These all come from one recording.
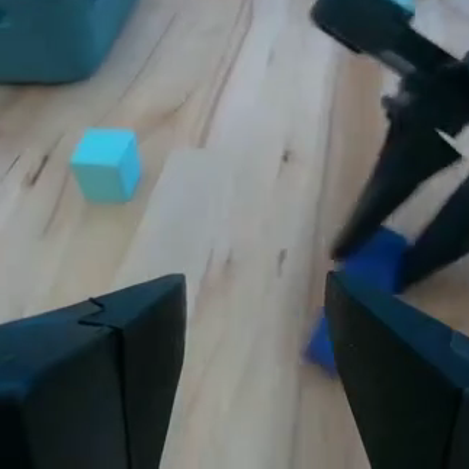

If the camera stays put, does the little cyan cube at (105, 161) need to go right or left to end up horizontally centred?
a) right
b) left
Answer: a)
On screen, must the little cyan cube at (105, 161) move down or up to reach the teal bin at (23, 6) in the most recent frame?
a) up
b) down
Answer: a)
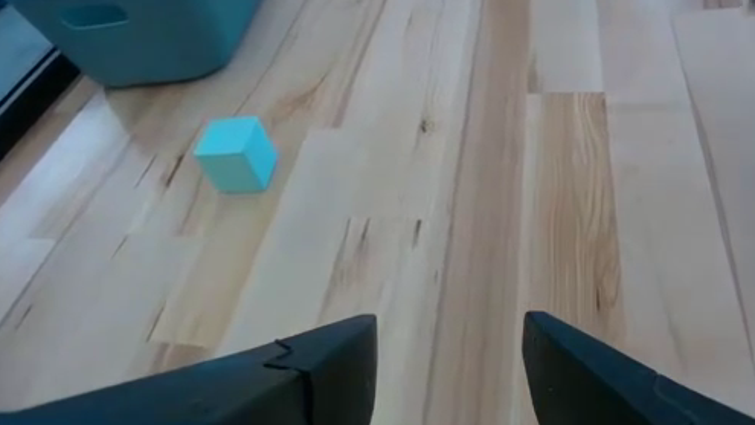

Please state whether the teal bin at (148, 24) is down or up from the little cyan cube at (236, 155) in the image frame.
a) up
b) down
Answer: a)
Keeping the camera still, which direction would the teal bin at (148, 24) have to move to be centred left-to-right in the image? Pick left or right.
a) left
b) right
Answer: b)
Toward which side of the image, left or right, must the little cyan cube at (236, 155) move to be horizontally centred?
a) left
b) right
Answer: b)
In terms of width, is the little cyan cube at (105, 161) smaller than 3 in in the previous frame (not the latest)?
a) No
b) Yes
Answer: b)
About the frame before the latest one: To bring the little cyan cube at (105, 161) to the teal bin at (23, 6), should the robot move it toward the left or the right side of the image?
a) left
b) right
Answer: a)
